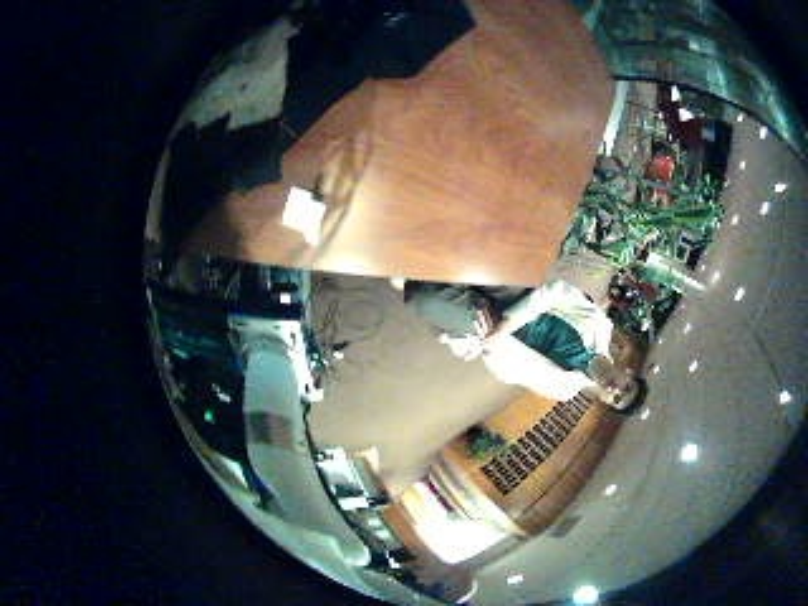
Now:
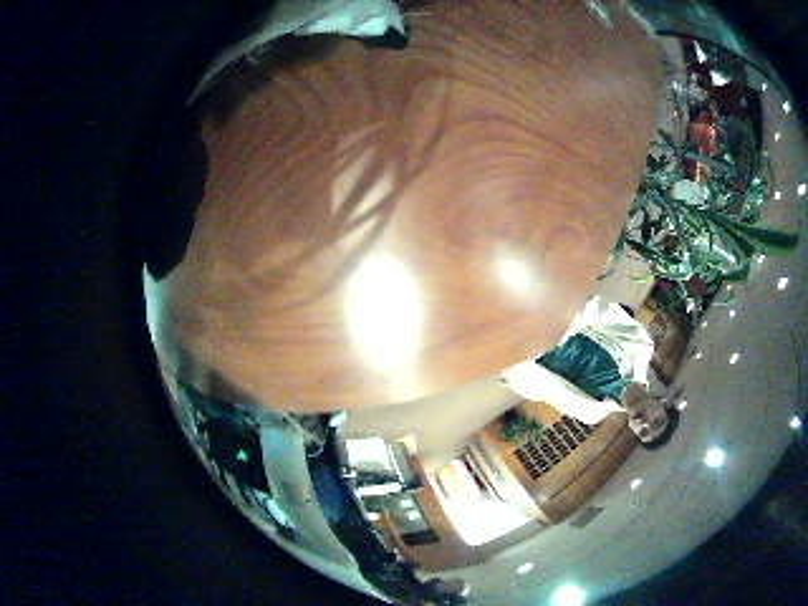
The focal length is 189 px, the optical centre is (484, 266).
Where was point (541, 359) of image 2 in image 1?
[516, 333]
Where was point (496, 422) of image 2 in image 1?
[459, 440]
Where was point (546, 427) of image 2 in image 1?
[511, 443]
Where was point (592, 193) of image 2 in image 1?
[560, 170]
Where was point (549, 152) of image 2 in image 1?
[545, 144]
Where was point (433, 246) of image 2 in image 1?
[504, 163]
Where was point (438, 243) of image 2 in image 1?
[505, 163]
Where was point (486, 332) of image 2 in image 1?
[508, 231]
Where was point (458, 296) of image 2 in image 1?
[504, 195]
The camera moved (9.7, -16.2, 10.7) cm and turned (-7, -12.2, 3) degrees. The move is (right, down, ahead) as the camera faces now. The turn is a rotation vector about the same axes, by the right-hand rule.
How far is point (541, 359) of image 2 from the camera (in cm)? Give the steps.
Same point in image 1: (516, 333)
Lens distortion: too large to triangulate
Estimated depth ≈ 65.4 cm
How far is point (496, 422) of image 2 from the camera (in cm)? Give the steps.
Same point in image 1: (459, 440)
Lens distortion: too large to triangulate
Estimated depth ≈ 338.9 cm
